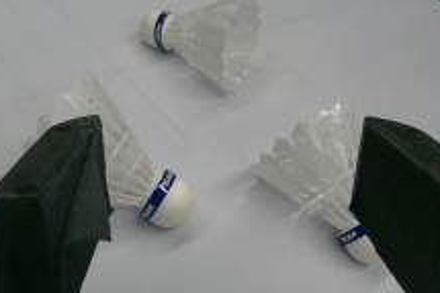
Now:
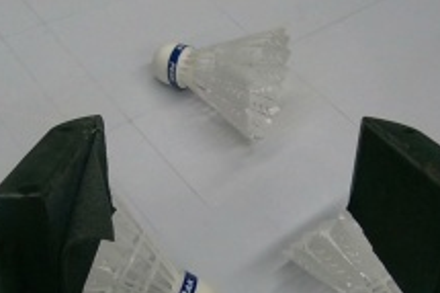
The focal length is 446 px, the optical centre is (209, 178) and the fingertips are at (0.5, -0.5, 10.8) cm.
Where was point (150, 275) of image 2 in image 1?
[132, 169]
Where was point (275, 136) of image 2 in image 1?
[247, 93]
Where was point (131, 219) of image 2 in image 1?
[118, 122]
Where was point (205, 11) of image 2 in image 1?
out of view
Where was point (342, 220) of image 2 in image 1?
[302, 127]
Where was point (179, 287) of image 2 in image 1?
[158, 181]
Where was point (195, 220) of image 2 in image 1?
[175, 148]
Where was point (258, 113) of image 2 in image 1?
[233, 75]
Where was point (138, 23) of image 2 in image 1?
[128, 2]
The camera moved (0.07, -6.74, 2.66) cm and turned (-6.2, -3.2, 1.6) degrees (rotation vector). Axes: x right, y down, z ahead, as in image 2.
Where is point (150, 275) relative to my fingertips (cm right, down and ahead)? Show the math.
In image 1: (132, 169)
Lens distortion: small
Corrected for the turn = (132, 169) rotated by (6.2, 3.2, -1.6) degrees = (156, 123)
Parallax in y = 123 - 275 = -152 px
Pixels from centre = 123 - 178 = -55 px
Depth = (focal length · move down - pixels from centre · move ahead) / parallax = (446 · (-6.74) - (-55) · 2.66) / (-152) = (-3006.04 - (-146.3)) / (-152) = -2859.74 / (-152) = 18.8 cm
Right of the camera = (x - centre x) · depth / focal length = (150 - 209) · 18.8 / 446 = -2.5 cm
Down from the camera = (y - centre y) · depth / focal length = (275 - 178) · 18.8 / 446 = 4.1 cm
Offset = (right, down, depth) - fingertips = (-2.5, 4.1, 18.8) - (0.5, -0.5, 10.8) = (-3.0, 4.6, 8.0) cm
Between the fingers? no
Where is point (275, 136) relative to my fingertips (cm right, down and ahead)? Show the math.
In image 1: (247, 93)
Lens distortion: small
Corrected for the turn = (247, 93) rotated by (6.2, 3.2, -1.6) degrees = (270, 40)
Parallax in y = 40 - 136 = -96 px
Pixels from centre = 40 - 178 = -138 px
Depth = (focal length · move down - pixels from centre · move ahead) / parallax = (446 · (-6.74) - (-138) · 2.66) / (-96) = (-3006.04 - (-367.08)) / (-96) = -2638.96 / (-96) = 27.5 cm
Right of the camera = (x - centre x) · depth / focal length = (275 - 209) · 27.5 / 446 = 4.1 cm
Down from the camera = (y - centre y) · depth / focal length = (136 - 178) · 27.5 / 446 = -2.6 cm
Offset = (right, down, depth) - fingertips = (4.1, -2.6, 27.5) - (0.5, -0.5, 10.8) = (3.6, -2.1, 16.7) cm
Between the fingers? no
